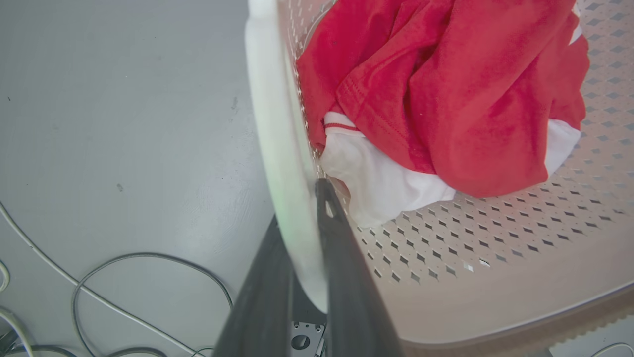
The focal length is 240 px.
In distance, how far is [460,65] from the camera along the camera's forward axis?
0.177m

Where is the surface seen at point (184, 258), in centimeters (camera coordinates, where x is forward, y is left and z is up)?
(35.7, 19.3, -12.9)

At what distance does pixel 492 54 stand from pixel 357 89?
0.342 feet

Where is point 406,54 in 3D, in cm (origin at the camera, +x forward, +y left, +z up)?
(20.3, -7.7, 9.8)

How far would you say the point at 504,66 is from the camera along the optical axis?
0.181m

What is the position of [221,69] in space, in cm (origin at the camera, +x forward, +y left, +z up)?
(32.9, 12.7, 13.8)

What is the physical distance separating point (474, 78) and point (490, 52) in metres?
0.024

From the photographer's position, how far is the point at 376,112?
199 mm

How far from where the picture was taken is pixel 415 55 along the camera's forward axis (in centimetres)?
20.4

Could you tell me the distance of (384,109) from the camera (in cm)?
19.8

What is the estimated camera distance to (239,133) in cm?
35.1

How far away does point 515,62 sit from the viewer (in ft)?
0.588

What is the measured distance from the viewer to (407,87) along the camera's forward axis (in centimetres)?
20.3

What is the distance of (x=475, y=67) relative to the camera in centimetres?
18.0
